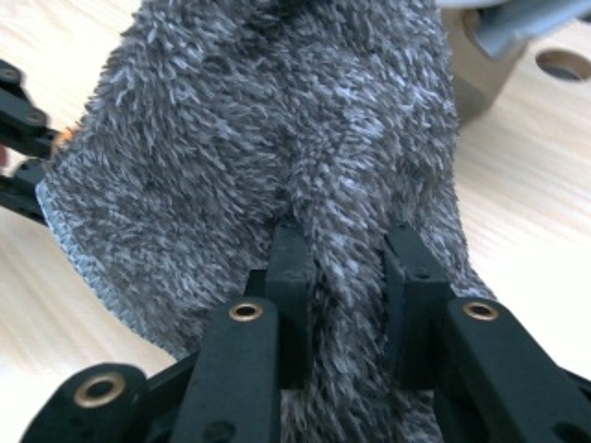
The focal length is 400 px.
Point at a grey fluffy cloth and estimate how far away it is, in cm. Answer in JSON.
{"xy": [272, 111], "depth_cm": 9.9}
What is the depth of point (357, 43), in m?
0.10
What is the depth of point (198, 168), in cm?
10.2
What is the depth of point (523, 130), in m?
0.30
